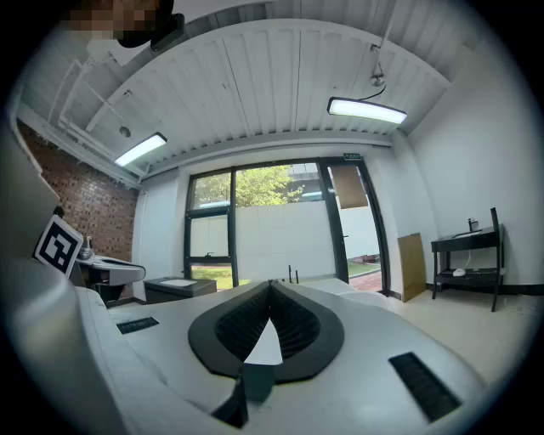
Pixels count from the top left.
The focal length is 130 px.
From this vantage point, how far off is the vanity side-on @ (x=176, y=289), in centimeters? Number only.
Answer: 140.3
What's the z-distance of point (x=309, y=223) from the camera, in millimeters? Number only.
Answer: 2872
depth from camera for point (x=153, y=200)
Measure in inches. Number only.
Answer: 113.8
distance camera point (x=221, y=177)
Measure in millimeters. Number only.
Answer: 3324
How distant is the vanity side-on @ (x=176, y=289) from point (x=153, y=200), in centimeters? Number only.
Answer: 289.8
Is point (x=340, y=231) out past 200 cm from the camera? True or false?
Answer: True.
